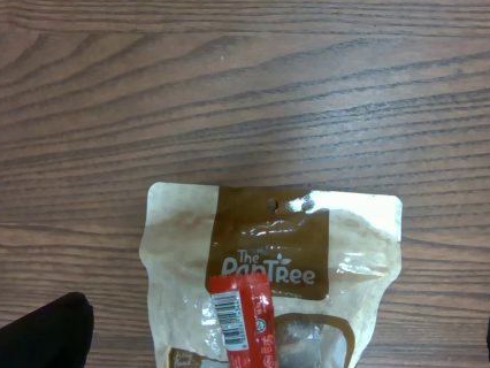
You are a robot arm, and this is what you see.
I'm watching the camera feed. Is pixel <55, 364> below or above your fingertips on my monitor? Pixel <55, 364> appears below the fingertips in the photo.
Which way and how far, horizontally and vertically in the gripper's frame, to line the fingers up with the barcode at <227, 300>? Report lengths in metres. The gripper should go 0.031 m left and 0.076 m down.
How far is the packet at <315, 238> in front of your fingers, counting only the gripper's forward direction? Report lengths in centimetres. 11.6 cm or so.
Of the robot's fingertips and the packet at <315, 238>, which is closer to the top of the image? The packet at <315, 238> is closer to the top edge than the robot's fingertips.
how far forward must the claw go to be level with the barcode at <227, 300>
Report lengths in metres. Close to 0.084 m.
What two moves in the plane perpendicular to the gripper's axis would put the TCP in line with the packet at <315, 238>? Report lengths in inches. The in-plane displacement from the gripper axis to the packet at <315, 238> amounts to 0.7 in right and 2.2 in down.
